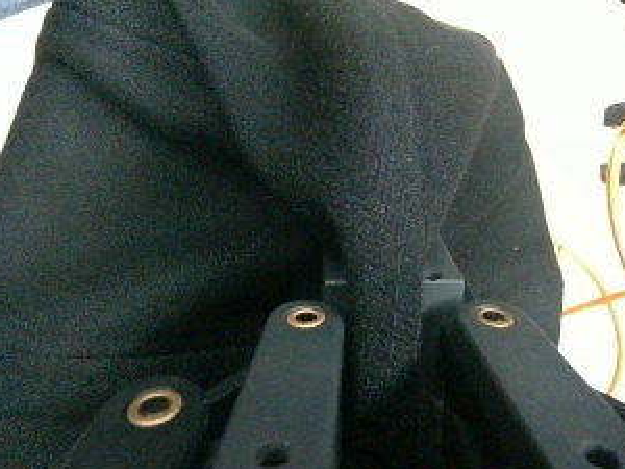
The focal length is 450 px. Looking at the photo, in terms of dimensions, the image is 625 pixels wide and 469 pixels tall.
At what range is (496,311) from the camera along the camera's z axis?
3.00 inches

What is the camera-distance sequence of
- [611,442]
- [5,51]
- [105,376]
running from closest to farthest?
[611,442] < [105,376] < [5,51]

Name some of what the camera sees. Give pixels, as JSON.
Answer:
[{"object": "black cloth", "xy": [203, 190]}]

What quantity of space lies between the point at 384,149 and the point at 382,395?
0.04m

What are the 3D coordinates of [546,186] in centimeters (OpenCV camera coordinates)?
(20.9, -4.3, 39.3)

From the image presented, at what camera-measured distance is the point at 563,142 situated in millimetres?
414

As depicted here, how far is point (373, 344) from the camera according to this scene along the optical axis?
77mm

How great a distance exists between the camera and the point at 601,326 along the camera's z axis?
348mm

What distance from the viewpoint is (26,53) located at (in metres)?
0.37

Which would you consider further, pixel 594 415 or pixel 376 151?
pixel 376 151

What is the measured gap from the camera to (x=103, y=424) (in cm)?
5.7

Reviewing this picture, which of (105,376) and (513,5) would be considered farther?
(513,5)

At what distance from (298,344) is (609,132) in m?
0.48

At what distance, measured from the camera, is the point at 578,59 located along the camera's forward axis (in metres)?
0.46

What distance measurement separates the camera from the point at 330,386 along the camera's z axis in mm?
60

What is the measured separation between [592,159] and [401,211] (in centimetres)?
41.8

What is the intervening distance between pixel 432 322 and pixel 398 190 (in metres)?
0.03

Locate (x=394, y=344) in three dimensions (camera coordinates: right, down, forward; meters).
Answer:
(0.014, 0.019, 0.076)
